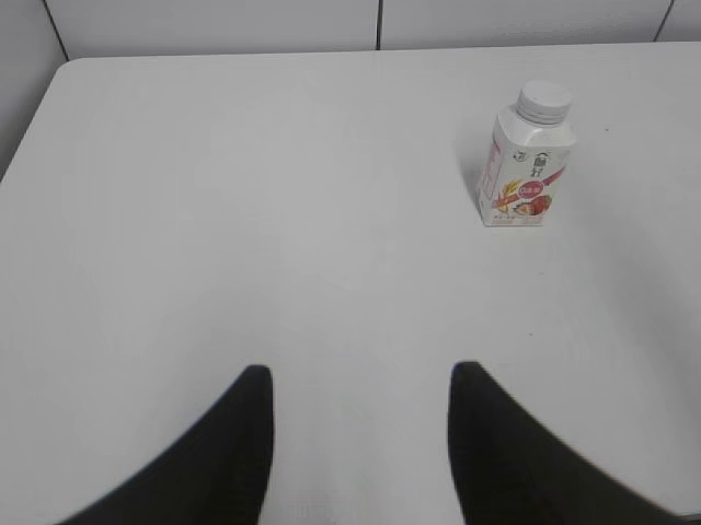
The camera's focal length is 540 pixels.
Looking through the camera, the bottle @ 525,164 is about 426 mm away.
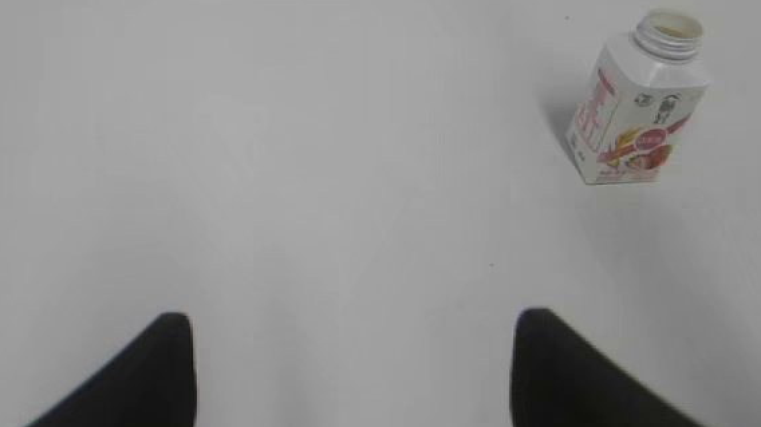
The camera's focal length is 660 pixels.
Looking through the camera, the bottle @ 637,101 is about 408 mm away.
